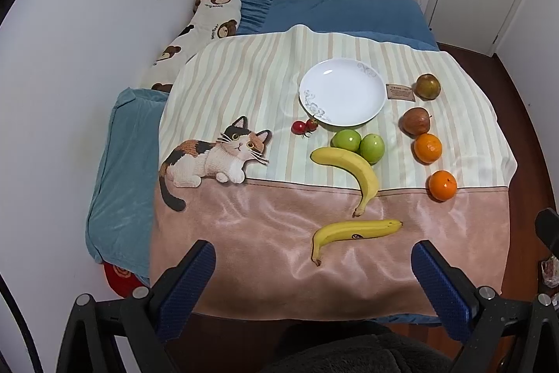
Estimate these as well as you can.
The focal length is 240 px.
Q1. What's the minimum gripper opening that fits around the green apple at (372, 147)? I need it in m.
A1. About 0.050 meters, judging by the image.

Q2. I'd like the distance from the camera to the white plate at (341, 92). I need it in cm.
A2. 51.9 centimeters, roughly.

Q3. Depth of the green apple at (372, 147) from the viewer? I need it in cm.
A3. Roughly 42.7 centimeters.

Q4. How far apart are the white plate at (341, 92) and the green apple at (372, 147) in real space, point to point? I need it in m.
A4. It comes to 0.169 meters.

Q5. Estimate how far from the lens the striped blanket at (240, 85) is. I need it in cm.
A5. Somewhere near 51.5 centimeters.

